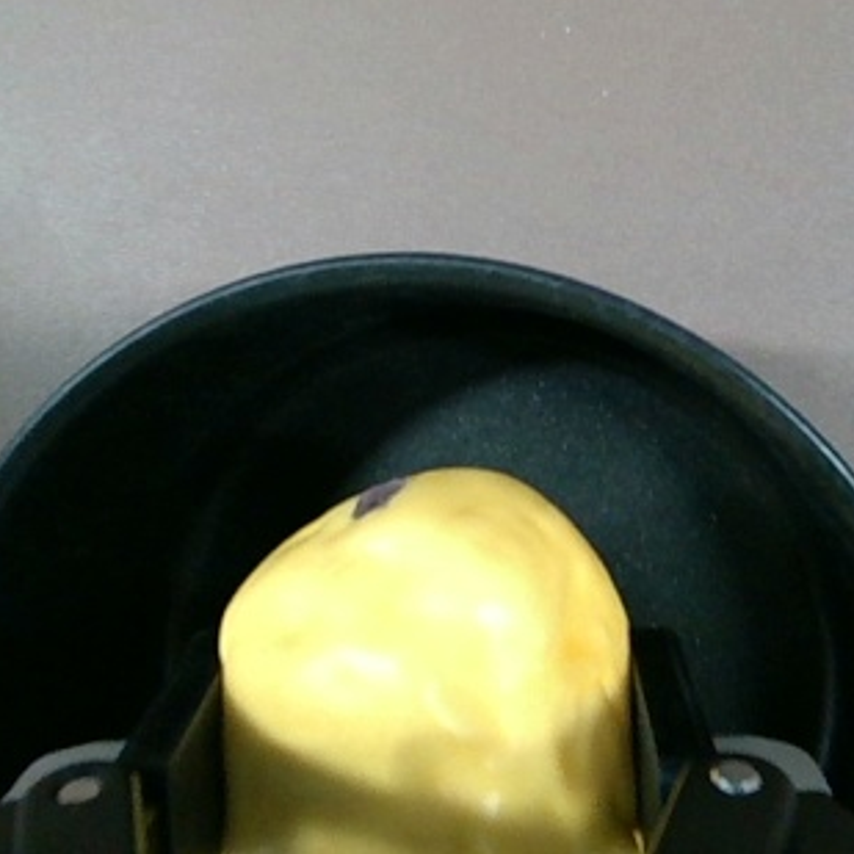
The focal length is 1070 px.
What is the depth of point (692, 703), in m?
0.133
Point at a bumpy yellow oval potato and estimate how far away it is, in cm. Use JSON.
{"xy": [429, 775], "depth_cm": 12.4}
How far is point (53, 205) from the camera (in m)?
0.268
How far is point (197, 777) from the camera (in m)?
0.127
